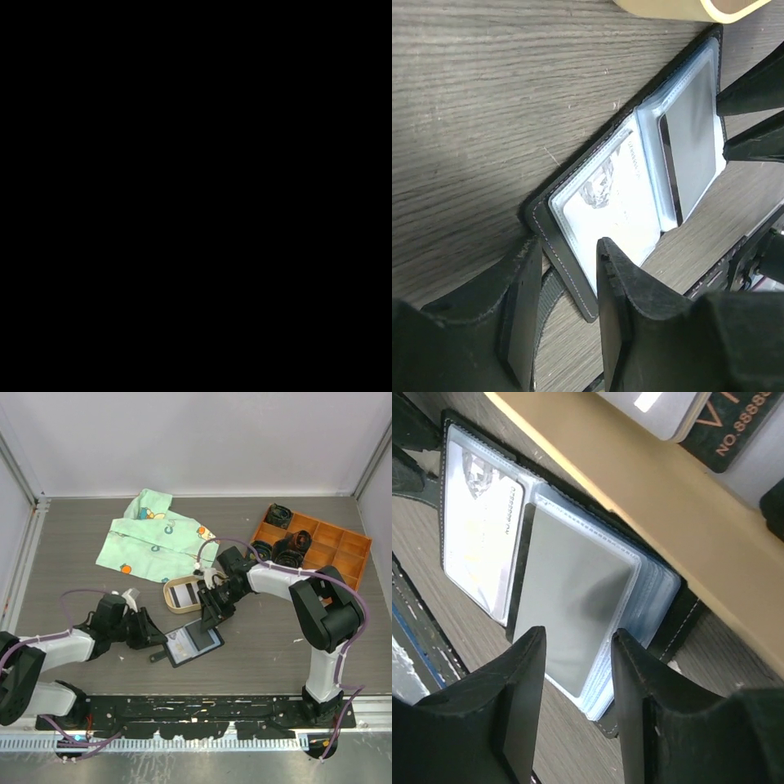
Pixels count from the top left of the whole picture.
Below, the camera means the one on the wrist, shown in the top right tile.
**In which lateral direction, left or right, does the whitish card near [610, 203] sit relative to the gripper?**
right

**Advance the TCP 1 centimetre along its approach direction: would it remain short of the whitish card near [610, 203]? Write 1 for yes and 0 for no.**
1

